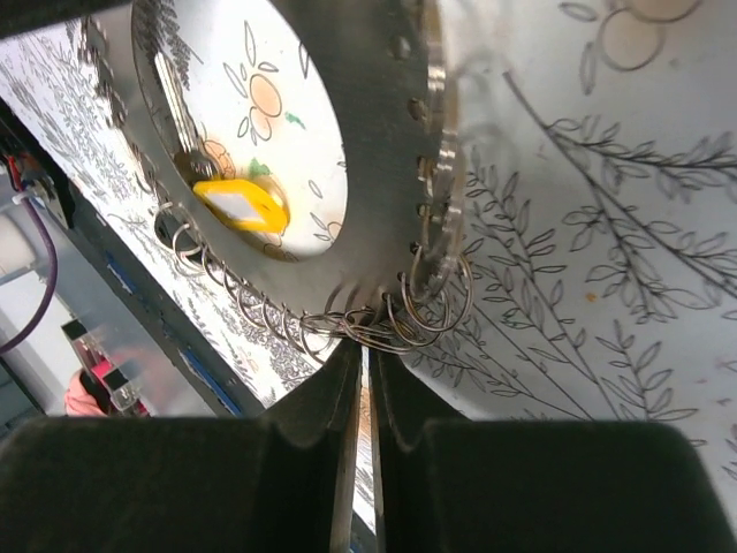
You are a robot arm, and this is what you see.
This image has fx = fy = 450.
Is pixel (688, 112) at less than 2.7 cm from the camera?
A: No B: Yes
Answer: A: No
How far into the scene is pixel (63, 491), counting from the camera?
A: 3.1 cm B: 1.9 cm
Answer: A: 3.1 cm
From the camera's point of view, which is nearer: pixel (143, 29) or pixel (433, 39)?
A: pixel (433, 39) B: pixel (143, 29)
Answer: A: pixel (433, 39)
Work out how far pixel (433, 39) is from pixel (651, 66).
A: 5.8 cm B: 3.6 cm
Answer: B: 3.6 cm
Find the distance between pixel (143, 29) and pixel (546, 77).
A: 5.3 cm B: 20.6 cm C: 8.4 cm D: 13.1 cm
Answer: D: 13.1 cm
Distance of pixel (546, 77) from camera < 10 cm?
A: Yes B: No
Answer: A: Yes
